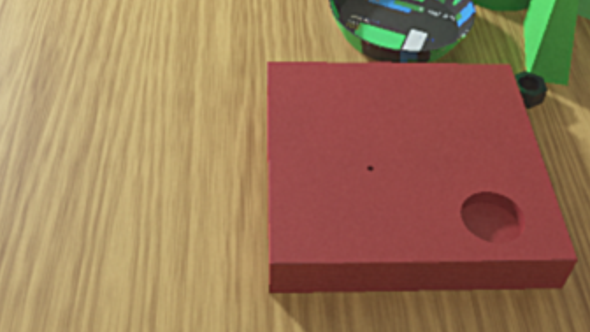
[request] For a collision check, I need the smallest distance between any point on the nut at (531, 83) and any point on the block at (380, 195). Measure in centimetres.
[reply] 0.6
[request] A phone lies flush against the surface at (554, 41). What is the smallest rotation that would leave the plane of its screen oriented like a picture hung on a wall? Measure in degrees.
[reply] 0
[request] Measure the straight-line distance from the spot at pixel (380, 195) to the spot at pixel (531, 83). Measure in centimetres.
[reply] 19.1
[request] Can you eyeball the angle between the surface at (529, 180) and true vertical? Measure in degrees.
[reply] 90
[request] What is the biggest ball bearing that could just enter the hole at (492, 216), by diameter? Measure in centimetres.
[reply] 4.0
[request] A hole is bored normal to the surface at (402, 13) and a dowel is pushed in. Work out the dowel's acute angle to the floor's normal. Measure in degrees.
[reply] 0
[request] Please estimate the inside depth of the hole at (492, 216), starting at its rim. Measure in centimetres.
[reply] 1.1
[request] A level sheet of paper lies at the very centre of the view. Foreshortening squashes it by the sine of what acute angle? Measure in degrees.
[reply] 48
